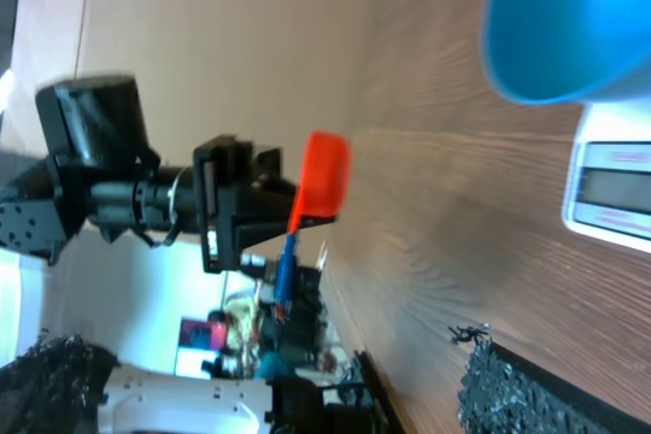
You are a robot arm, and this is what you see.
1. need to line up on the bowl near (574, 48), how much each way
Round it.
right 0.19m / up 0.06m
2. Quick one: fingertip distance to the scoop near (323, 175)? Round it.
0.20m
3. How far is the scale near (622, 181) in front of your fingers, counting only the gripper's forward direction? Round it.
0.15m
4. Is the scale near (622, 181) left or right of the robot hand?
right
